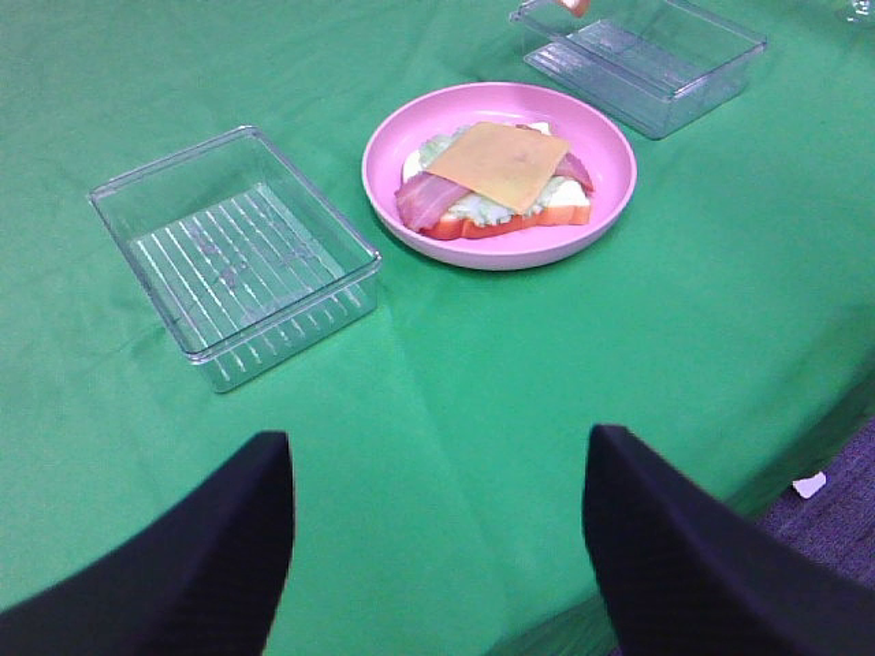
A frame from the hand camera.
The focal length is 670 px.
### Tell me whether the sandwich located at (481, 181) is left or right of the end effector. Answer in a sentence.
The side of the gripper that the sandwich located at (481, 181) is on is the right.

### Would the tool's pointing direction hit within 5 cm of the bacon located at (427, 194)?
yes

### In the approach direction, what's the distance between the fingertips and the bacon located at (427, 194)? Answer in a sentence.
Along the gripper's pointing direction, the bacon located at (427, 194) lies ahead of the fingertips by 39.8 cm.

